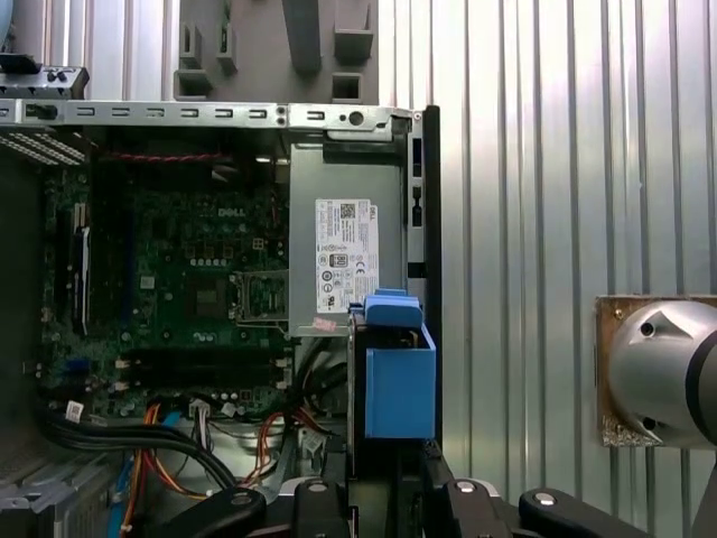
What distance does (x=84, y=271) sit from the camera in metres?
0.361

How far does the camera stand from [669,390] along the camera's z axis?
0.394 m

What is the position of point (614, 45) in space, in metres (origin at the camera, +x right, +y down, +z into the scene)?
(0.283, -0.253, 0.484)

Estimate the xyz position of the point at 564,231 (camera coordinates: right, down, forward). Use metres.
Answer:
(0.220, -0.046, 0.472)

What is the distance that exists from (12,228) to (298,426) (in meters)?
0.309

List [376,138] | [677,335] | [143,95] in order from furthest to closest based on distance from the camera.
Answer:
[143,95]
[677,335]
[376,138]

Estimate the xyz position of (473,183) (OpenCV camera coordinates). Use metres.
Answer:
(0.121, -0.096, 0.468)

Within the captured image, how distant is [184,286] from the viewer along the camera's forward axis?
0.433 m

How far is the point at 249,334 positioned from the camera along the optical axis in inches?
17.09

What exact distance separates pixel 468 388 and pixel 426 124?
28.1 cm

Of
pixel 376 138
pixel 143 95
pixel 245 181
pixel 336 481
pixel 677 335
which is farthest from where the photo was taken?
pixel 143 95

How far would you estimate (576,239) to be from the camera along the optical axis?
0.472 meters

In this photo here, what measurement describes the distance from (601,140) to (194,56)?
433 millimetres

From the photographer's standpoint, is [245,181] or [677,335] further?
[677,335]

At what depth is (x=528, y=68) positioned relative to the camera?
0.478 meters

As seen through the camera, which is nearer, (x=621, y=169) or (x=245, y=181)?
(x=245, y=181)

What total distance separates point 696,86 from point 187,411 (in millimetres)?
634

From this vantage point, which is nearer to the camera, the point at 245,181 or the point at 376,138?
the point at 376,138

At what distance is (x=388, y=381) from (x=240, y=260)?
33.7 centimetres

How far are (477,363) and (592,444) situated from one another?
0.495ft

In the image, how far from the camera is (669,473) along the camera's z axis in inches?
18.45

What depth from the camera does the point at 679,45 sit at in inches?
19.17

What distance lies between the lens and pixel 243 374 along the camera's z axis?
0.430 meters
